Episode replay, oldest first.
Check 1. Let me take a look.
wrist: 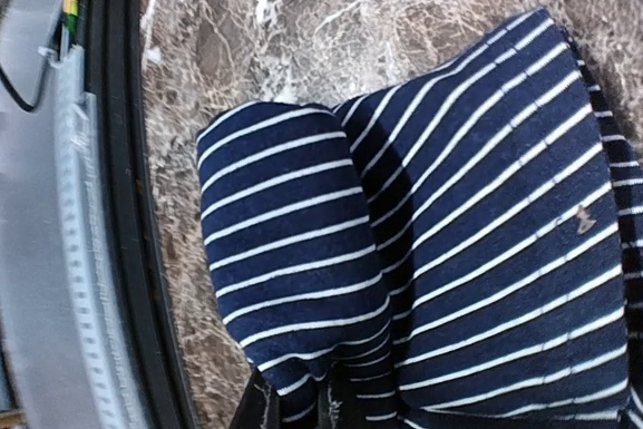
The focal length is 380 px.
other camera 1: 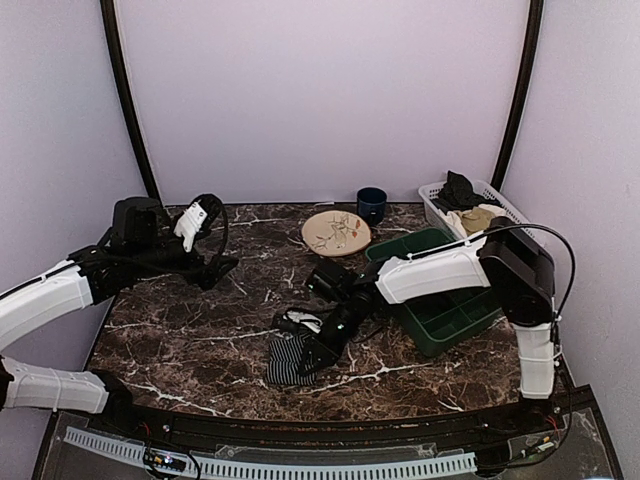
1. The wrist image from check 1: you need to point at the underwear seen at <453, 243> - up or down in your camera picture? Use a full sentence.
In my own camera frame, to point at the underwear seen at <453, 243> I have to go up.
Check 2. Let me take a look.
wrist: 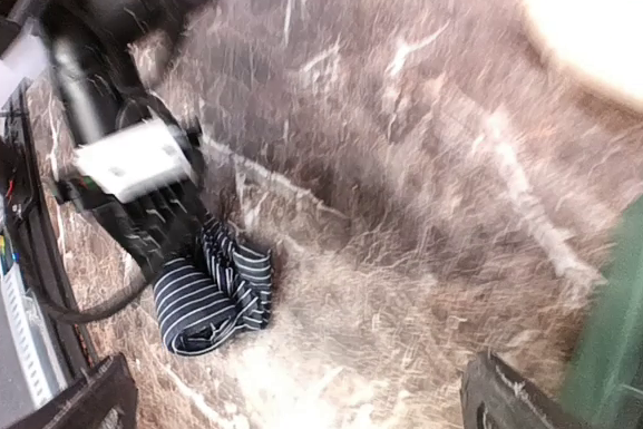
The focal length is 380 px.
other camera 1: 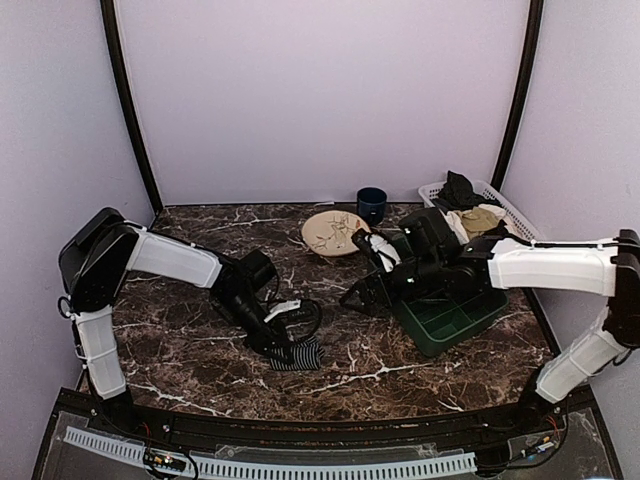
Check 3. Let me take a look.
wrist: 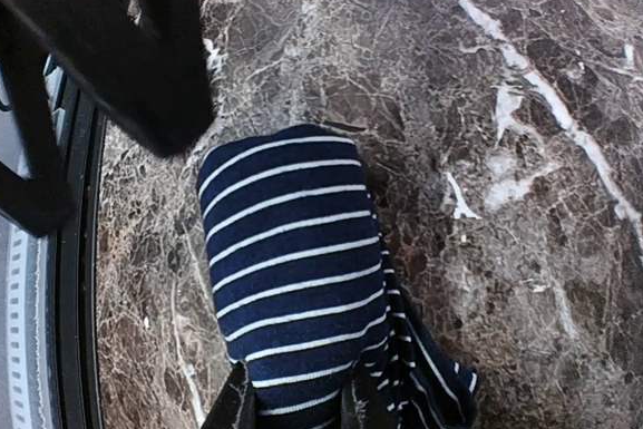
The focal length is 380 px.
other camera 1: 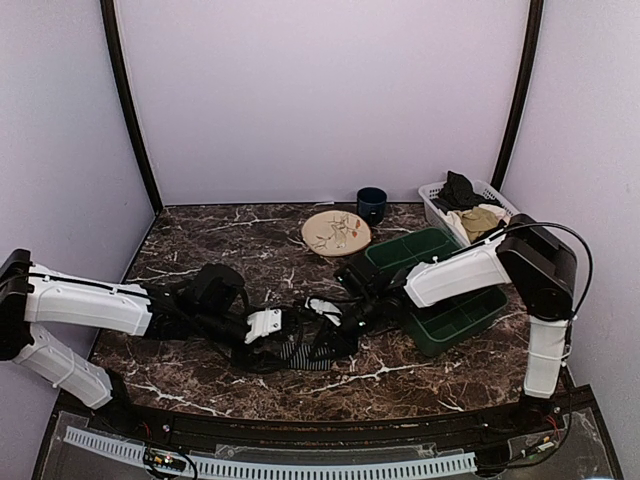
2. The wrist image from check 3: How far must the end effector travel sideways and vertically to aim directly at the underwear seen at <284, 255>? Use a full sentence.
In the plane normal to the approach direction, the tool must move to align with the underwear seen at <284, 255> by 3 mm to the left and 41 mm up.
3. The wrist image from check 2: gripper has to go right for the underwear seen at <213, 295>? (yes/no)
no
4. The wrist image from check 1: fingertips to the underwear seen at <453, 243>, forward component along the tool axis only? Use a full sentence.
Along the tool axis, the underwear seen at <453, 243> sits beyond the tool tip by 7 mm.
